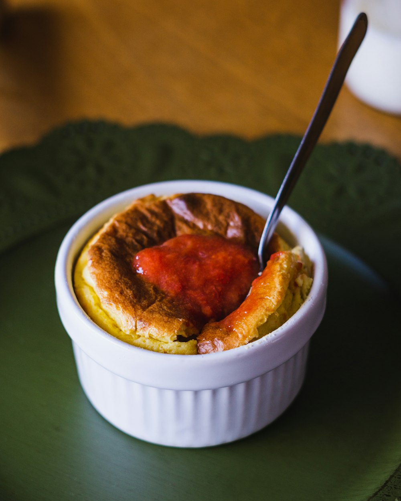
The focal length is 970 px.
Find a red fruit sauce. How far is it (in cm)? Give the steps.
Location: (200, 273)
Edges: (134, 260), (251, 283)
Size in pixels = √((251 − 134)² + (283 − 260)²) = 119 px
Actual size ≈ 4.0 cm
Depth = focal length × actual size / size in pixels = 970 × 4.0 / 119 = 32.6 cm
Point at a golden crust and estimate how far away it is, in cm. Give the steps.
Location: (160, 312)
Edges: (74, 273), (310, 279)
Size in pixels = √((310 − 74)² + (279 − 273)²) = 236 px
Actual size ≈ 7.9 cm
Depth = focal length × actual size / size in pixels = 970 × 7.9 / 236 = 32.5 cm
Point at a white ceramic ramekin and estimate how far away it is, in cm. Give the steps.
Location: (189, 379)
Edges: (67, 331), (306, 361)
Size in pixels = √((306 − 67)² + (361 − 331)²) = 241 px
Actual size ≈ 7.9 cm
Depth = focal length × actual size / size in pixels = 970 × 7.9 / 241 = 31.8 cm
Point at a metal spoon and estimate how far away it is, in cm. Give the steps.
Location: (314, 126)
Edges: (262, 270), (364, 14)
Size in pixels = √((364 − 262)² + (270 − 14)²) = 276 px
Actual size ≈ 9.4 cm
Depth = focal length × actual size / size in pixels = 970 × 9.4 / 276 = 33.0 cm
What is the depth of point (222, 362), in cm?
30.1
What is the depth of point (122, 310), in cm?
31.3
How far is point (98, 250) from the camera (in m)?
0.330
